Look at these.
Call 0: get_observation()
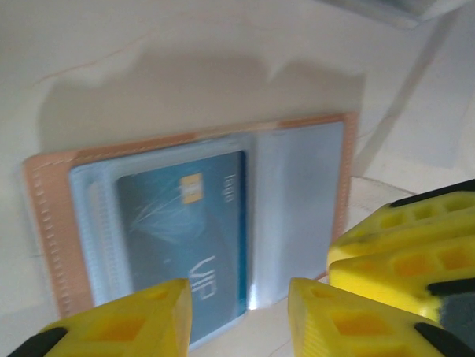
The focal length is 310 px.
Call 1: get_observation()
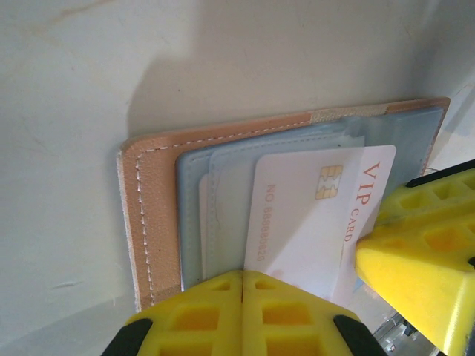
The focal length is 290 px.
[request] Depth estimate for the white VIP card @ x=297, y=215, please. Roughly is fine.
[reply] ~93 mm
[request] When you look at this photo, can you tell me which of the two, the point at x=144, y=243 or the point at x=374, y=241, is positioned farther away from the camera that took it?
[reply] the point at x=374, y=241
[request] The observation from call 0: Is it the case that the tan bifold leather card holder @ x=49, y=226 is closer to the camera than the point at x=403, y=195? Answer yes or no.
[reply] yes
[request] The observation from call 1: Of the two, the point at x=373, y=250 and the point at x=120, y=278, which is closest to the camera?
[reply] the point at x=120, y=278
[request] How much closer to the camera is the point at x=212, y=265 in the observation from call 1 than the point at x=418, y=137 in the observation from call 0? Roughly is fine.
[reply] 159 mm
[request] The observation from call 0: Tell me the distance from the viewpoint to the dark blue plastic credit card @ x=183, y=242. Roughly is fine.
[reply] ~122 mm
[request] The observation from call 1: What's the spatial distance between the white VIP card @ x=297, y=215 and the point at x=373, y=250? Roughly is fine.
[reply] ~36 mm
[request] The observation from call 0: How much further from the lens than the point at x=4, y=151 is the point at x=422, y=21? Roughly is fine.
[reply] ~112 mm
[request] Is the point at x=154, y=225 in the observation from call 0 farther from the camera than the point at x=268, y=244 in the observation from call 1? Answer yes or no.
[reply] yes
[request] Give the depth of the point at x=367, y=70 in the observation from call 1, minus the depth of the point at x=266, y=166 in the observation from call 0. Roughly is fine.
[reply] -40 mm
